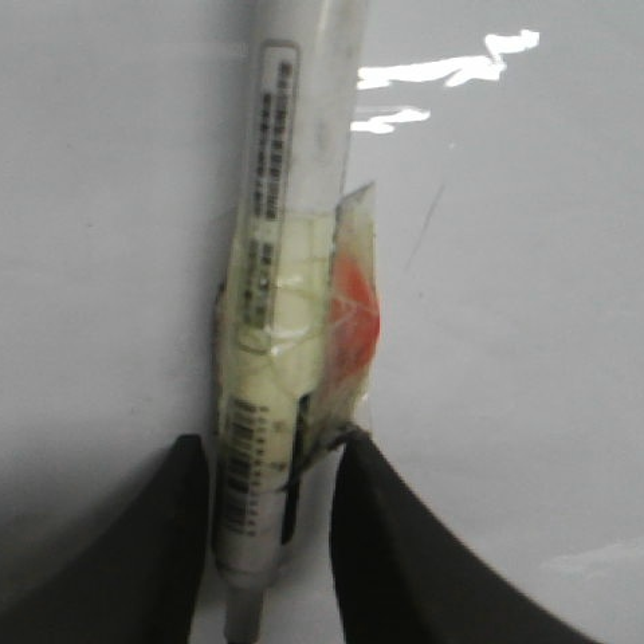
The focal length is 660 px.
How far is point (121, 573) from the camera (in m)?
0.073
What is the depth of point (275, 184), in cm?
9.4
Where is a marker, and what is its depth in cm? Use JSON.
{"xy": [305, 54], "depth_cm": 9.0}
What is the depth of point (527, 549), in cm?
14.4
